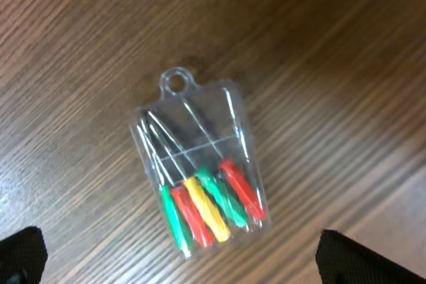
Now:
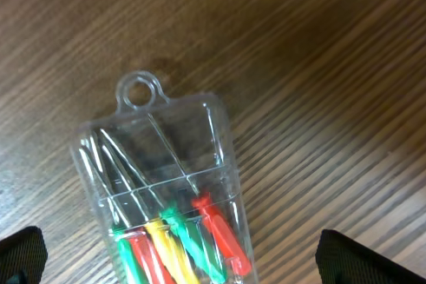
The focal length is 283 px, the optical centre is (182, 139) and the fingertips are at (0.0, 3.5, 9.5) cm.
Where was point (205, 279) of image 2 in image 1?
[230, 223]
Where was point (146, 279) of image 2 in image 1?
[185, 222]
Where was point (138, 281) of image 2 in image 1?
[179, 225]
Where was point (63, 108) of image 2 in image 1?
[119, 97]
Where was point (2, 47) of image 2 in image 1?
[74, 55]
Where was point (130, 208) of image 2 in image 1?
[172, 170]
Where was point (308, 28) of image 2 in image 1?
[300, 26]
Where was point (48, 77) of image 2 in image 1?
[107, 75]
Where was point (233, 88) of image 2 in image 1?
[245, 75]
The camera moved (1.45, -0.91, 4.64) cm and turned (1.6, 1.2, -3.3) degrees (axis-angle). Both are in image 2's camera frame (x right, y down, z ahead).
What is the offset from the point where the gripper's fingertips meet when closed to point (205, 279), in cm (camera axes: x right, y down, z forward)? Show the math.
Match in image 1: (230, 223)
Lens distortion: small
Corrected for the turn = (230, 223) rotated by (-1.6, -1.2, 3.3) degrees = (219, 234)
Disparity in y = 234 - 279 = -45 px
Pixels from centre = 234 - 139 = 95 px
Depth = (focal length · move down - pixels from centre · move ahead) / disparity = (283 · (-0.91) - 95 · 4.64) / (-45) = (-257.53 - 440.8) / (-45) = -698.33 / (-45) = 15.5 cm
Right of the camera = (x - centre x) · depth / focal length = (205 - 182) · 15.5 / 283 = 1.3 cm
Down from the camera = (y - centre y) · depth / focal length = (279 - 139) · 15.5 / 283 = 7.7 cm
Offset = (right, down, depth) - fingertips = (1.3, 7.7, 15.5) - (0.0, 3.5, 9.5) = (1.3, 4.2, 6.0) cm
Would the fingertips close on that exact spot? no
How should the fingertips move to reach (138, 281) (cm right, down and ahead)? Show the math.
Match in image 1: (179, 225)
Lens distortion: small
Corrected for the turn = (179, 225) rotated by (-1.6, -1.2, 3.3) degrees = (168, 233)
Disparity in y = 233 - 281 = -48 px
Pixels from centre = 233 - 139 = 94 px
Depth = (focal length · move down - pixels from centre · move ahead) / disparity = (283 · (-0.91) - 94 · 4.64) / (-48) = (-257.53 - 436.16) / (-48) = -693.69 / (-48) = 14.5 cm
Right of the camera = (x - centre x) · depth / focal length = (138 - 182) · 14.5 / 283 = -2.3 cm
Down from the camera = (y - centre y) · depth / focal length = (281 - 139) · 14.5 / 283 = 7.3 cm
Offset = (right, down, depth) - fingertips = (-2.3, 7.3, 14.5) - (0.0, 3.5, 9.5) = (-2.3, 3.8, 5.0) cm
Would the fingertips close on that exact spot? no
